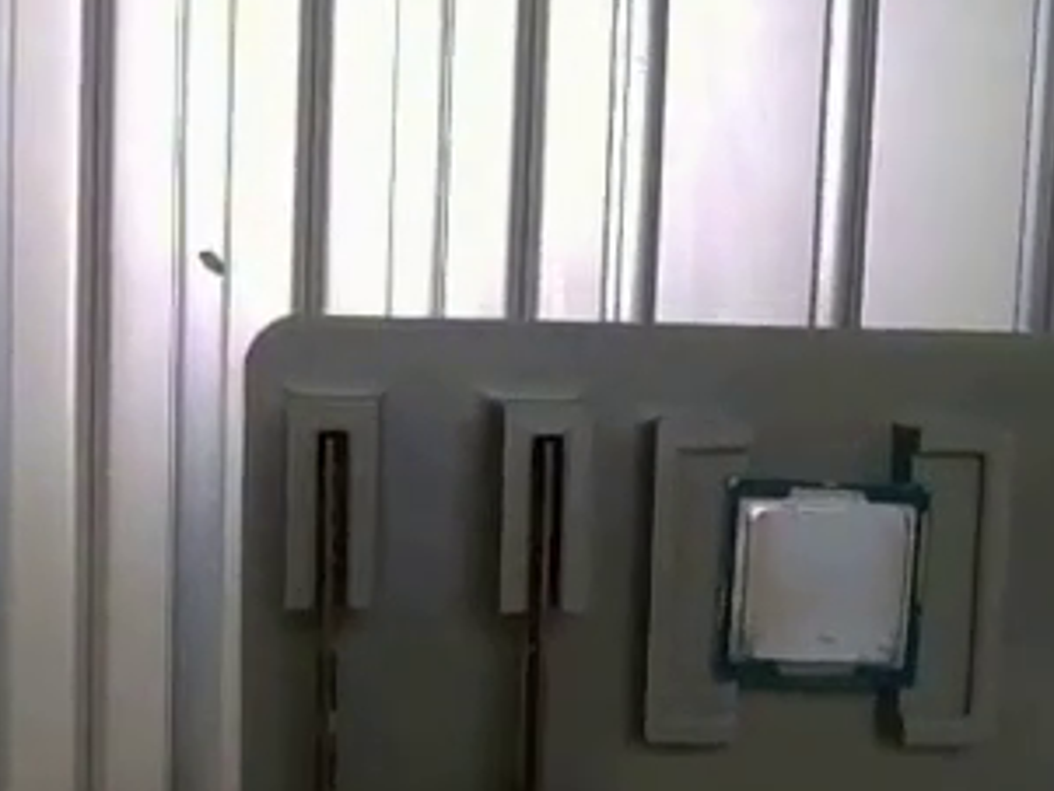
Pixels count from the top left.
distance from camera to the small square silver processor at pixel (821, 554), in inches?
9.6 inches.
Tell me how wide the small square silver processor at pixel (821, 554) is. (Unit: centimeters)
3.3 centimeters.
